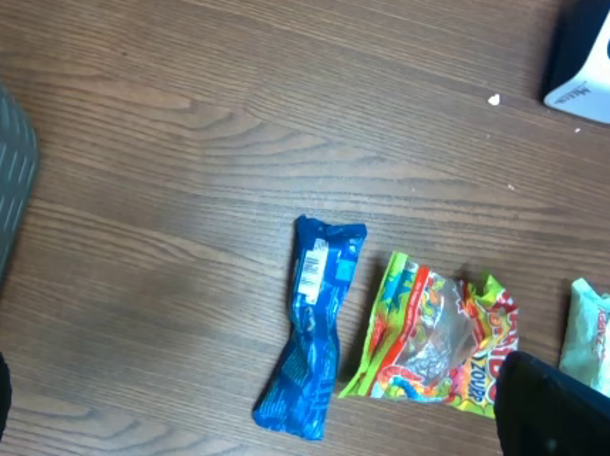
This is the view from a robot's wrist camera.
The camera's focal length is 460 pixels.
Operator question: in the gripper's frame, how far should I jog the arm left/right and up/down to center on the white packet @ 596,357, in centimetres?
right by 30.4, down by 21.4
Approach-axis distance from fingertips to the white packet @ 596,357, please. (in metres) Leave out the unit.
0.232
